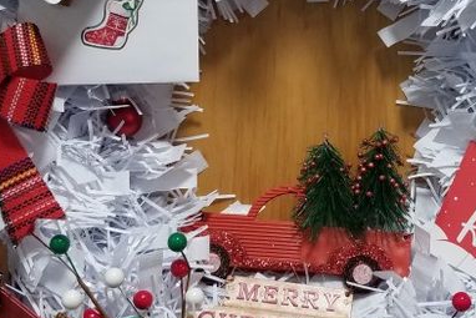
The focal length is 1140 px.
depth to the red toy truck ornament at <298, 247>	0.54 meters.
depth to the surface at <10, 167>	0.50 meters.
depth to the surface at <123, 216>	0.54 meters.
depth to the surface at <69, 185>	0.52 meters.
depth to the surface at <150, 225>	0.54 meters.
